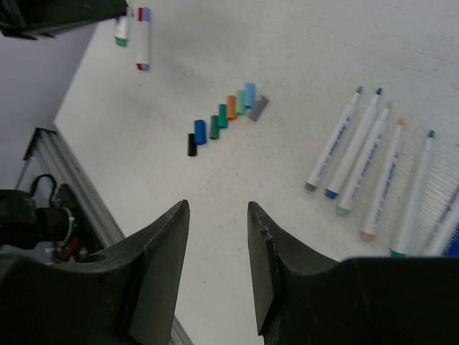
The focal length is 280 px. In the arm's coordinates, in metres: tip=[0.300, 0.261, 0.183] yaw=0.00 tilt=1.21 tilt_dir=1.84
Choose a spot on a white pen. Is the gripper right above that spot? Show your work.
White pen: pixel (330, 149)
Going straight down, the gripper lands at: (318, 225)
Offset right in the image: about 0.021 m
Offset up in the image: about 0.073 m
Image right, in the arm's axes = (cos(yaw), sin(yaw)) = (cos(0.00), sin(0.00)) = (1.000, 0.000)
Image up, in the arm's axes = (-sin(yaw), cos(yaw)) = (0.000, 1.000)
Move = offset right * image right + offset up * image up = 0.021 * (1.000, 0.000) + 0.073 * (0.000, 1.000) = (0.021, 0.073) m
New position = tip + move = (0.300, 0.261) + (0.021, 0.073) = (0.321, 0.334) m
Length of the move = sqrt(0.021^2 + 0.073^2) = 0.076 m
Lined up (within 0.02 m)? 0.076 >= 0.02, so no
